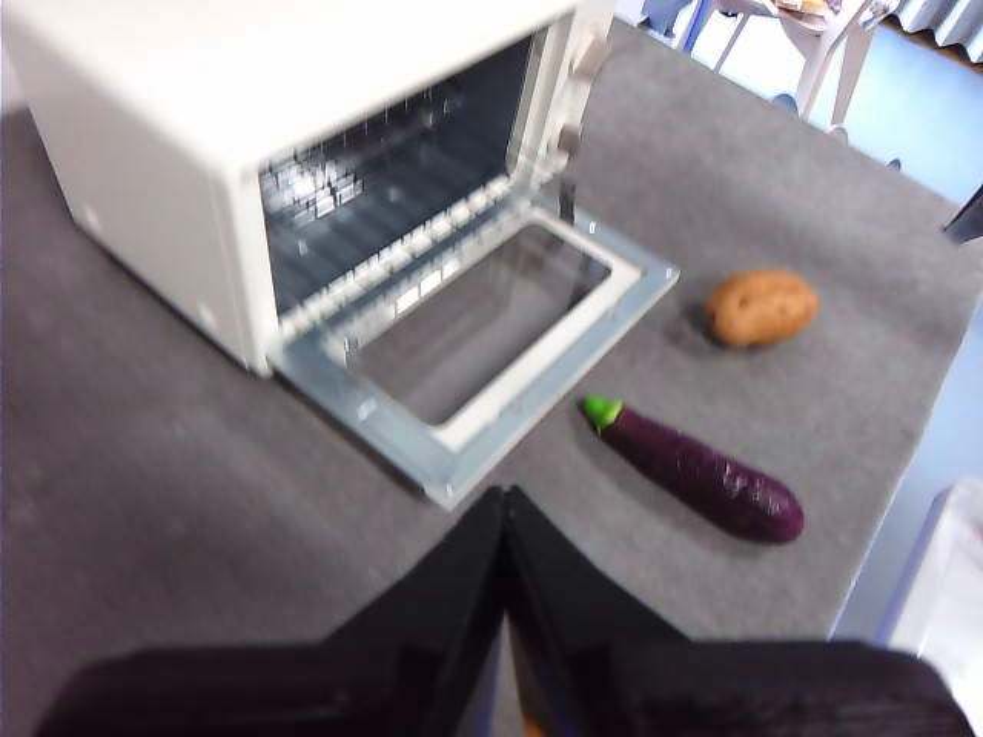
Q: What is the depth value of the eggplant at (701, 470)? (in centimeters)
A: about 47.9 cm
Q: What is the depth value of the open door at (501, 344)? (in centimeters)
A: about 55.6 cm
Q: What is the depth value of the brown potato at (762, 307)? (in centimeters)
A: about 56.0 cm
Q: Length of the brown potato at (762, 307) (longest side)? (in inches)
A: about 3.6 in
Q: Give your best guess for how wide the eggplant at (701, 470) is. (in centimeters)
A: about 4.2 cm
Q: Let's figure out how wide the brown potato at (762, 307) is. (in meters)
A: about 0.062 m
